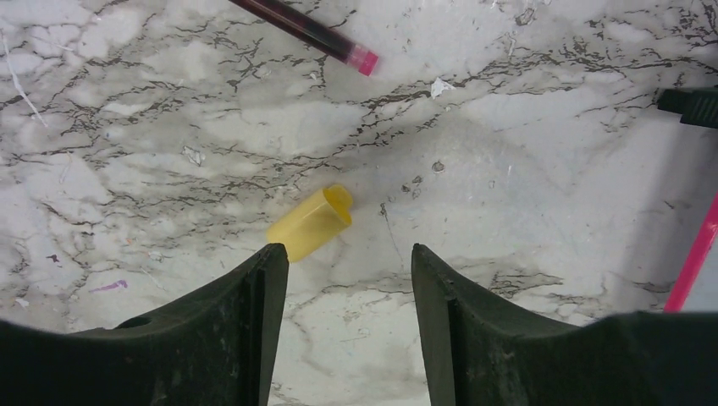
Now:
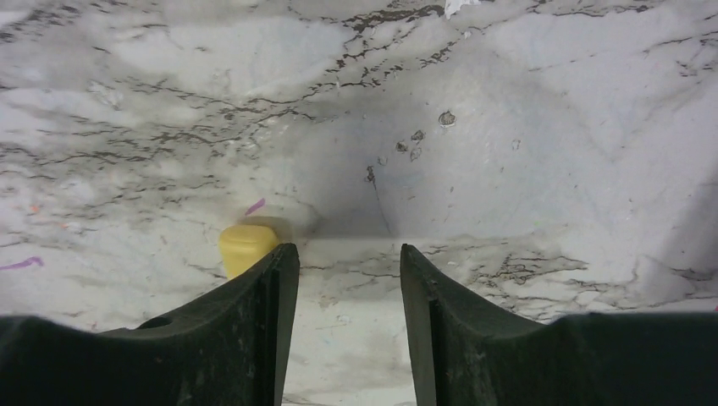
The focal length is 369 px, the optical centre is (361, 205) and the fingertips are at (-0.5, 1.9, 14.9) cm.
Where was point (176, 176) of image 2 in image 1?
[237, 214]
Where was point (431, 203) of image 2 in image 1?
[430, 231]
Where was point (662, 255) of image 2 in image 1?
[623, 270]
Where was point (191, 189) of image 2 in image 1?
[247, 224]
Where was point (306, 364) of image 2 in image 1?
[331, 375]
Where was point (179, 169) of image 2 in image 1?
[239, 208]
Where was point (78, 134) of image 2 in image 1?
[170, 184]
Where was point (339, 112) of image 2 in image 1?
[358, 164]
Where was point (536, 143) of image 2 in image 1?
[507, 183]
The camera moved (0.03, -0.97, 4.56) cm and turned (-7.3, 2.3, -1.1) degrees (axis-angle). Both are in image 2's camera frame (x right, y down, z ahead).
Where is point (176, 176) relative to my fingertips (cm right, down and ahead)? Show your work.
In image 1: (237, 214)
Lens distortion: small
With the camera's turn undone = (237, 214) rotated by (7.3, -2.3, 1.1) degrees = (220, 164)
Disparity in x = 220 - 176 = 44 px
Pixels from centre = 220 - 361 = -141 px
Depth = (focal length × move right - pixels from centre × move ahead) / disparity = (369 × 0.03 - (-141) × 4.56) / 44 = (11.07 - (-642.96)) / 44 = 654.03 / 44 = 14.9 cm
Right of the camera = (x - centre x) × depth / focal length = (176 - 361) × 14.9 / 369 = -7.5 cm
Down from the camera = (y - centre y) × depth / focal length = (176 - 205) × 14.9 / 369 = -1.2 cm
From the fingertips = (right, down, depth) - fingertips = (-7.5, -1.2, 14.9) - (-0.5, 1.9, 14.9) = (-7.0, -3.1, 0.0) cm
Between the fingers? no
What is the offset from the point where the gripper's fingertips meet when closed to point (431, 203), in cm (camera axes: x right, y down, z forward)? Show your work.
In image 1: (430, 231)
Lens distortion: small
With the camera's turn undone = (430, 231) rotated by (7.3, -2.3, 1.1) degrees = (415, 185)
Disparity in y = 185 - 203 = -18 px
Pixels from centre = 185 - 205 = -20 px
Depth = (focal length × move down - pixels from centre × move ahead) / disparity = (369 × (-0.97) - (-20) × 4.56) / (-18) = (-357.93 - (-91.2)) / (-18) = -266.73 / (-18) = 14.8 cm
Right of the camera = (x - centre x) × depth / focal length = (431 - 361) × 14.8 / 369 = 2.8 cm
Down from the camera = (y - centre y) × depth / focal length = (203 - 205) × 14.8 / 369 = -0.1 cm
From the fingertips = (right, down, depth) - fingertips = (2.8, -0.1, 14.8) - (-0.5, 1.9, 14.9) = (3.3, -2.0, -0.1) cm
Between the fingers? maybe
